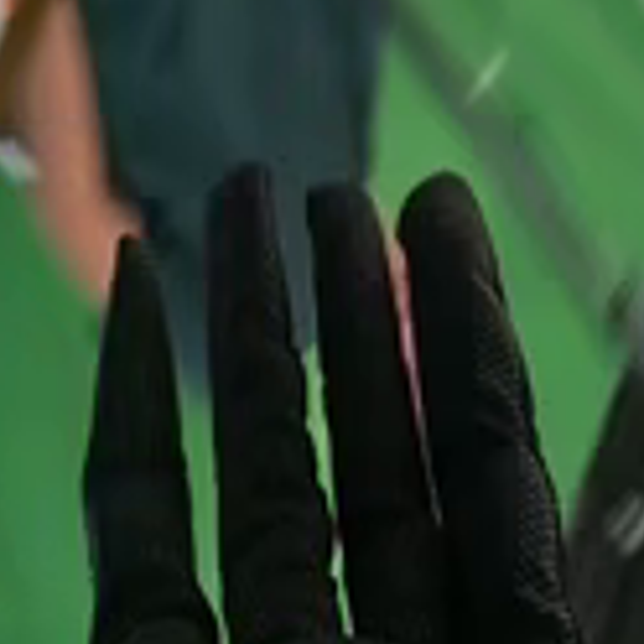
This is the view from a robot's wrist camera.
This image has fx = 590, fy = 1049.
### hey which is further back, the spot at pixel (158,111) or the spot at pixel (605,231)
The spot at pixel (605,231).

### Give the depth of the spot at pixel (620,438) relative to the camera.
Approx. 8.2 feet.

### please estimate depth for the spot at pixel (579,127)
Approx. 4.9 feet.

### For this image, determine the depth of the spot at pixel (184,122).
Approx. 2.7 feet.

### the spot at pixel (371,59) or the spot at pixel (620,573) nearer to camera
The spot at pixel (371,59).

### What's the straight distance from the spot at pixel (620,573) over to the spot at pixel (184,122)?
Approx. 7.3 feet.

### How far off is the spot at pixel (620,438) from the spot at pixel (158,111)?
Approx. 7.7 feet.

